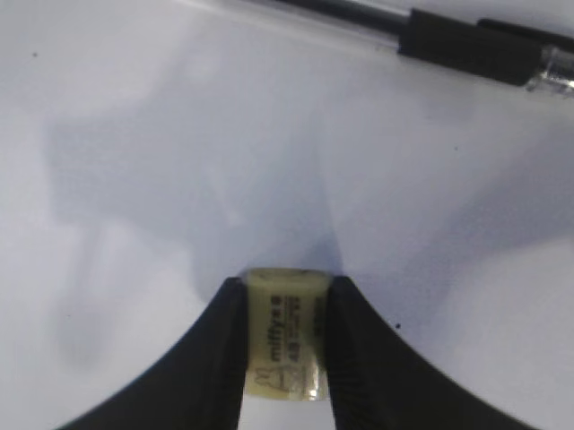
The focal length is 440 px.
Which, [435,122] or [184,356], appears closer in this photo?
[184,356]

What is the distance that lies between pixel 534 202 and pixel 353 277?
0.05 m

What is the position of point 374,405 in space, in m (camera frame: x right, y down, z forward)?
(0.012, 0.030, 0.064)

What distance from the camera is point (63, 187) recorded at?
0.12 m

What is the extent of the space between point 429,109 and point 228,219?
0.192ft

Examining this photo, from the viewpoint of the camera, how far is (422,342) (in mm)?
122

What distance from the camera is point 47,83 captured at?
0.12m

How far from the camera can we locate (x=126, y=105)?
0.11 meters

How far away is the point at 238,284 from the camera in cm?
11.0

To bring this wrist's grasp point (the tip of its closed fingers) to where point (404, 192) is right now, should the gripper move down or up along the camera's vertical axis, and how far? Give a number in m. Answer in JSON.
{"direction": "up", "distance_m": 0.027}

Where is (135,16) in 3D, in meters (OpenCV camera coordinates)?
(-0.038, -0.044, 0.109)

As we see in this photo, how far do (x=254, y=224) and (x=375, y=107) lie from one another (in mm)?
44

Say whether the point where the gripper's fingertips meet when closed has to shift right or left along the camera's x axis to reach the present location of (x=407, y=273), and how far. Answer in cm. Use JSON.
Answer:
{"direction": "right", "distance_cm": 3.3}

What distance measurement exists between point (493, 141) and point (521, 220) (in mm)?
22

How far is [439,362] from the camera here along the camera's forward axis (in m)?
0.12

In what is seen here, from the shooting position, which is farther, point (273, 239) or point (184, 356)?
point (273, 239)

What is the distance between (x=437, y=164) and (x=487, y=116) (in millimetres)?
16

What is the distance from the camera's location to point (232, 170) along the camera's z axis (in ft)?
0.38

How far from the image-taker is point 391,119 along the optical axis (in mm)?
109

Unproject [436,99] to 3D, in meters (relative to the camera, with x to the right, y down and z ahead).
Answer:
(0.036, -0.024, 0.107)

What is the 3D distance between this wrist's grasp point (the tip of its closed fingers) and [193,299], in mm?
26

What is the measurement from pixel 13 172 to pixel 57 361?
5.8 cm

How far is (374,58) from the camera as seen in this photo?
0.349ft

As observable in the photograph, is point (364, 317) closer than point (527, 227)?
Yes

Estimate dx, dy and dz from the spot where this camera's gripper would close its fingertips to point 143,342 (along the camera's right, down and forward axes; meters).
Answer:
(-0.041, 0.017, 0.008)
